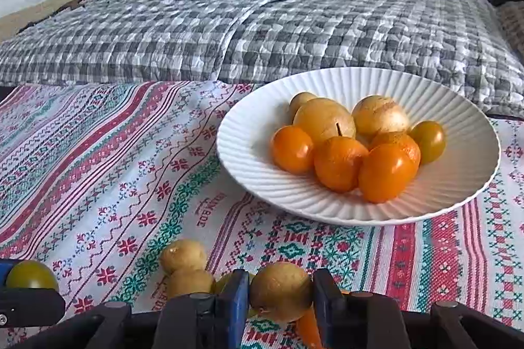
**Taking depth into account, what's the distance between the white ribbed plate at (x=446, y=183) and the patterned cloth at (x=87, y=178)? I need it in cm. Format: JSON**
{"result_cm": 28.9}

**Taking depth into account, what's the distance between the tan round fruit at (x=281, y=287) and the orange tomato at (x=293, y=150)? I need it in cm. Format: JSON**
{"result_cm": 14.9}

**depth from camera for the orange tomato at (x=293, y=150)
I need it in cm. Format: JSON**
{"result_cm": 26.6}

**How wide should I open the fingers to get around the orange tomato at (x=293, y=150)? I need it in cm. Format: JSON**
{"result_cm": 3.0}

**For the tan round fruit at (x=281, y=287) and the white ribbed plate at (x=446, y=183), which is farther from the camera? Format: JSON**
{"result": "white ribbed plate"}

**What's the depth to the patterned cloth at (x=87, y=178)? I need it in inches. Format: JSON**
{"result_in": 12.4}

